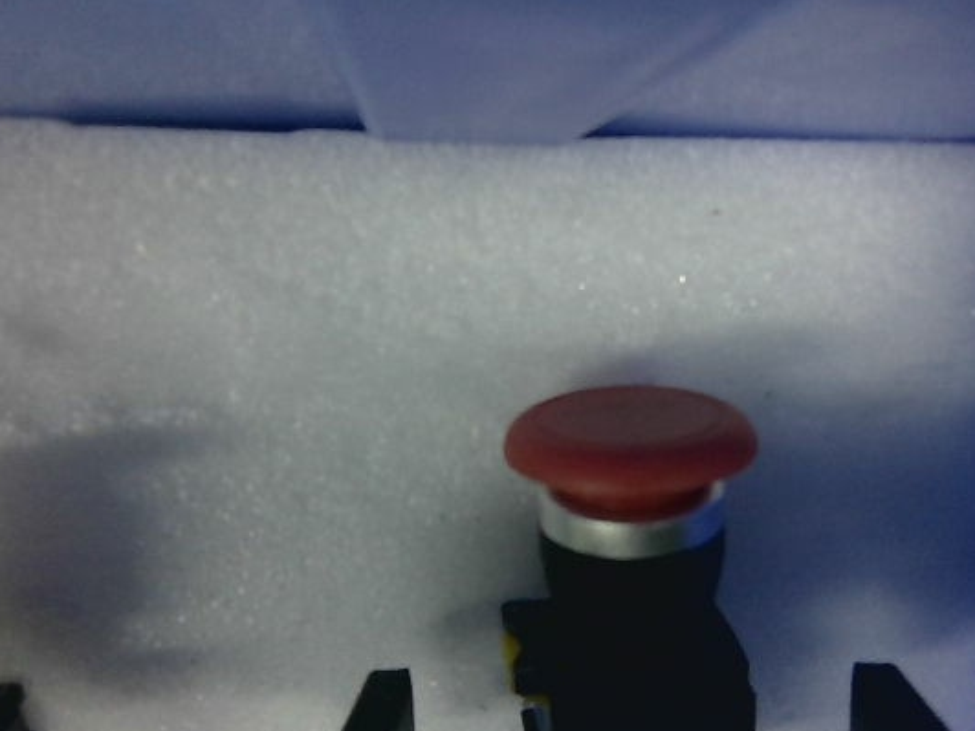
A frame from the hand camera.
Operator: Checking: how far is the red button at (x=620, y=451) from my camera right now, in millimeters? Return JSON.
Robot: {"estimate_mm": 130}
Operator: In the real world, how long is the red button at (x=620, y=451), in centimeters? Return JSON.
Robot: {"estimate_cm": 4.0}
